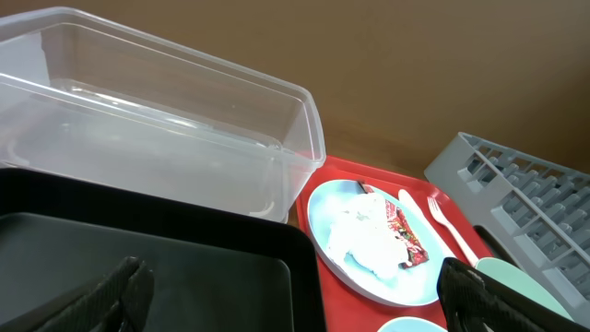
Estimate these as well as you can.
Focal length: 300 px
The depth gap between the spot at pixel 168,251 and the farther flat red serving tray @ 369,171 is 232 mm.
The camera sees the spot at pixel 143,56 at a depth of 375 mm.
Between the shallow black rectangular tray @ 185,268 and the spot at pixel 433,285, the one more in the foreground is the shallow black rectangular tray @ 185,268.
